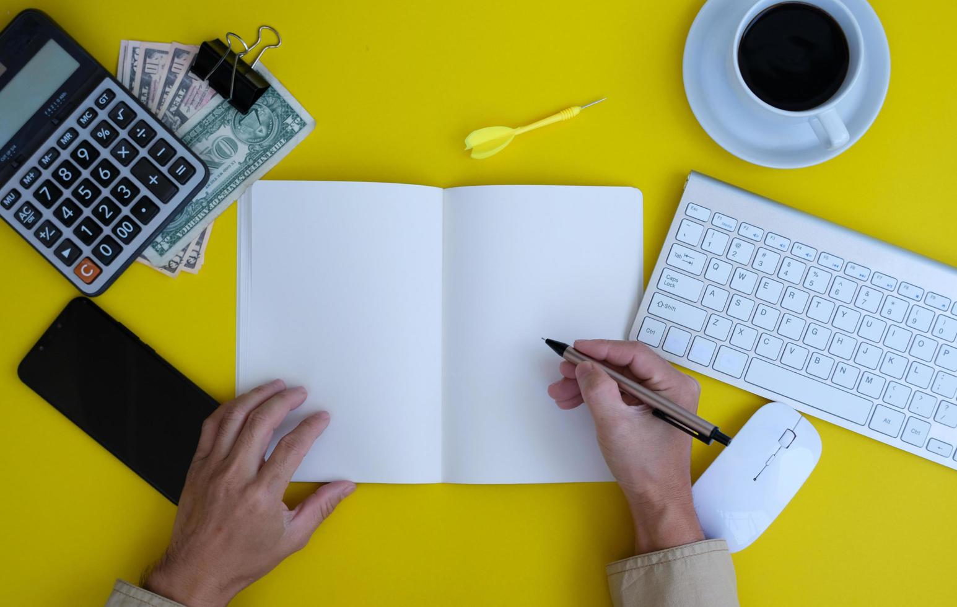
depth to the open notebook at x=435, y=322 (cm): 57.6
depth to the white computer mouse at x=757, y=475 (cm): 57.0
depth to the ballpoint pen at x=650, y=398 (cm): 52.7
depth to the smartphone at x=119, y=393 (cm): 57.0
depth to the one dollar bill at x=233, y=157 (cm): 57.9
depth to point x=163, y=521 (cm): 57.8
